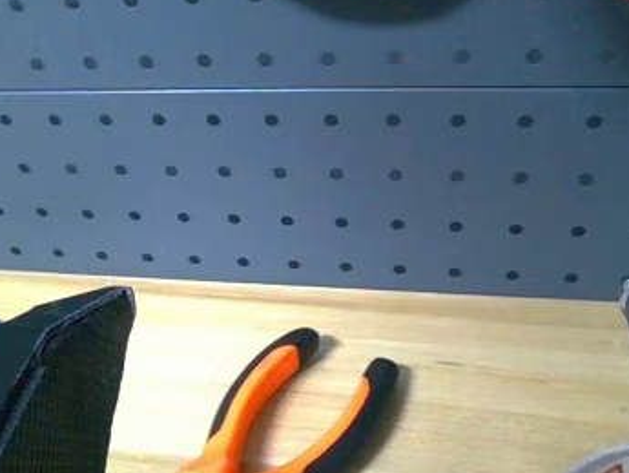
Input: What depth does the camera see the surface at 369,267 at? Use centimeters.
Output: Roughly 33.3 centimeters.
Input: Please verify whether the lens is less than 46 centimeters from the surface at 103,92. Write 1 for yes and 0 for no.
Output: 1
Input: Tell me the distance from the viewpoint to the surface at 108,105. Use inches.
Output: Roughly 12.2 inches.
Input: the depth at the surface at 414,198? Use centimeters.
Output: Roughly 31.2 centimeters.
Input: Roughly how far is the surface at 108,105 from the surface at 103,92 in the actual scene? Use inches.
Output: Roughly 0.2 inches.
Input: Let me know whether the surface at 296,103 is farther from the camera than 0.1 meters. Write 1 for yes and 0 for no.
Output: 1
